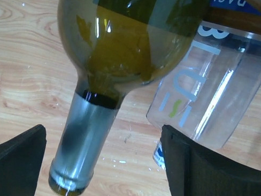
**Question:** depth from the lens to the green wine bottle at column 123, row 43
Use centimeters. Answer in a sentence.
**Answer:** Looking through the camera, the green wine bottle at column 123, row 43 is about 10.9 centimeters away.

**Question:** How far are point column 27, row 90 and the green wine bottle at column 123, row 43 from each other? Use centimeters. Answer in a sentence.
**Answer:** The actual distance between point column 27, row 90 and the green wine bottle at column 123, row 43 is close to 24.4 centimeters.

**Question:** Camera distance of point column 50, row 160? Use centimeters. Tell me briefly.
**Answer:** Point column 50, row 160 is at a depth of 33.0 centimeters.

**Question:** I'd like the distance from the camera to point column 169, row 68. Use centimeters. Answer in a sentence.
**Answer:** Seen from the camera, point column 169, row 68 lies at a depth of 12.5 centimeters.

